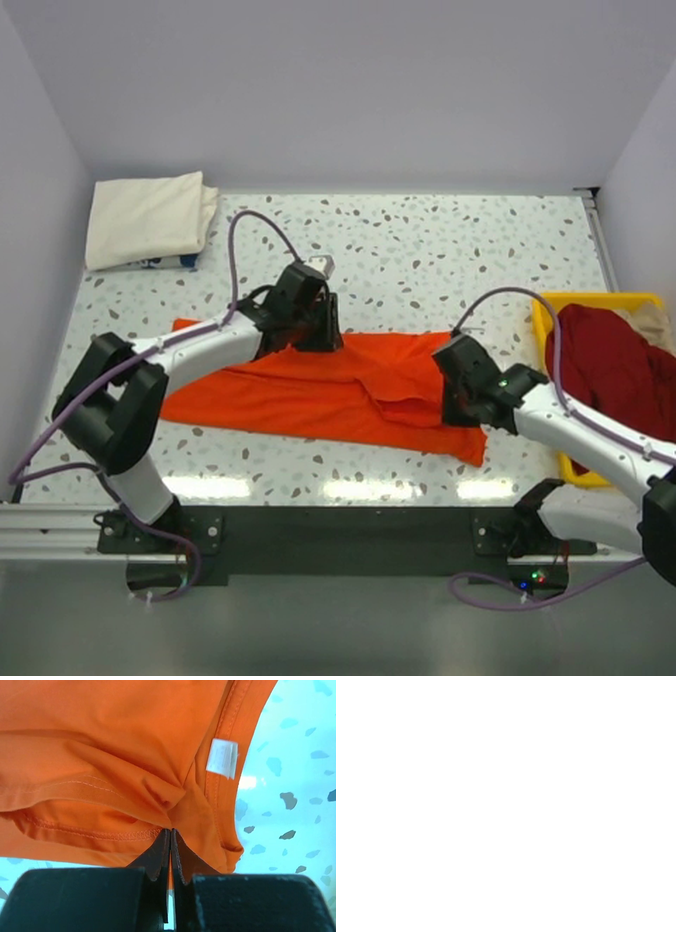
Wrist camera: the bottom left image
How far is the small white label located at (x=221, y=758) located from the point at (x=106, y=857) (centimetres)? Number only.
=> 13.7
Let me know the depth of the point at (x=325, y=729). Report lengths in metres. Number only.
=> 0.162
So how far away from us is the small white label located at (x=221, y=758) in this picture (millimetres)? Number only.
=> 161
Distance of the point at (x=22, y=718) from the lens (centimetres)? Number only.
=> 15.1
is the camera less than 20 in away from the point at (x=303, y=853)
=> yes
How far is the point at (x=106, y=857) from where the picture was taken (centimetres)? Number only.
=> 19.6
